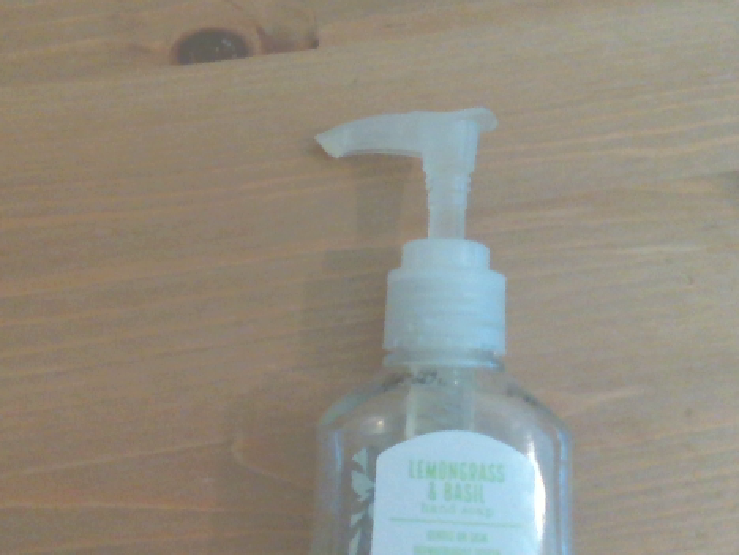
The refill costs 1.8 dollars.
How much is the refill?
The refill costs 1.8 dollars.
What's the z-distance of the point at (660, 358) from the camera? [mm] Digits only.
244
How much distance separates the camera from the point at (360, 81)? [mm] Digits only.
246
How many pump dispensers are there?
There is one pump dispenser.
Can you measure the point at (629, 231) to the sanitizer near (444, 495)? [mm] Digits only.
90
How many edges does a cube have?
Twelve edges
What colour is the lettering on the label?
Light green
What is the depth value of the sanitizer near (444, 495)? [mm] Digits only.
201
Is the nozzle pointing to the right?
No, it points to the left.
